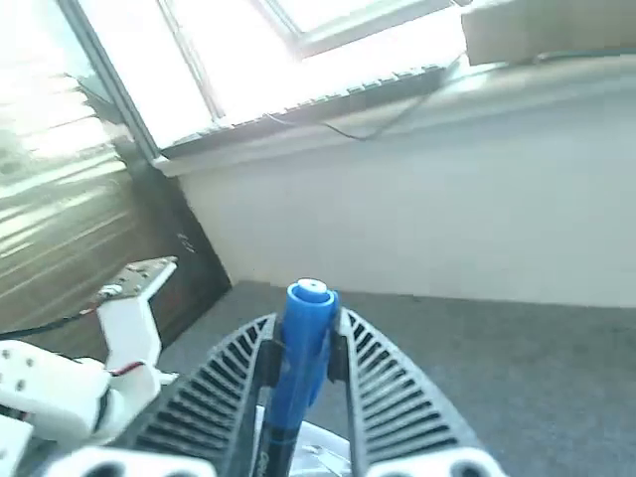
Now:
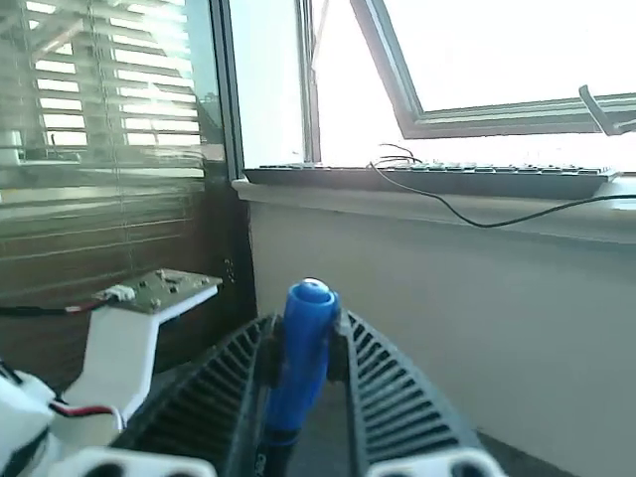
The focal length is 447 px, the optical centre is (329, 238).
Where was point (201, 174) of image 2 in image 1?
[122, 166]
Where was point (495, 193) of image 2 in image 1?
[369, 106]
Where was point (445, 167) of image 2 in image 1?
[326, 96]
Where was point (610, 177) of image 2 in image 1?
[448, 66]
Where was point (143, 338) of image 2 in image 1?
[139, 313]
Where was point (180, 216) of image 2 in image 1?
[119, 211]
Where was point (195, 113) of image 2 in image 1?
[91, 112]
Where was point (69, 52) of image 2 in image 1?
out of view
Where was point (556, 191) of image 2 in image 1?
[413, 90]
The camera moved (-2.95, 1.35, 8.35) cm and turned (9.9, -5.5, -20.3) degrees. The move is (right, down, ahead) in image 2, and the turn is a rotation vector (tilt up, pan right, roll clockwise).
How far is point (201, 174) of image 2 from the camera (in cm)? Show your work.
Same point in image 1: (122, 166)
Lens distortion: small
Without the rotation = (122, 166) rotated by (-9.9, 5.5, 20.3) degrees = (198, 188)
Disparity in y = 188 - 174 = 14 px
Pixels from centre = 188 - 238 = -50 px
Depth = (focal length × move down - pixels from centre × move ahead) / disparity = (447 × 1.35 - (-50) × 8.35) / 14 = (603.45 - (-417.5)) / 14 = 1020.95 / 14 = 72.9 cm
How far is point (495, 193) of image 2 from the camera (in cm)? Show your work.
Same point in image 1: (369, 106)
Lens distortion: small
Without the rotation = (369, 106) rotated by (-9.9, 5.5, 20.3) degrees = (440, 213)
Disparity in x = 440 - 495 = -55 px
Pixels from centre = 440 - 329 = 111 px
Depth = (focal length × move right - pixels from centre × move ahead) / disparity = (447 × (-2.95) - 111 × 8.35) / (-55) = (-1318.65 - 926.85) / (-55) = -2245.5 / (-55) = 40.8 cm
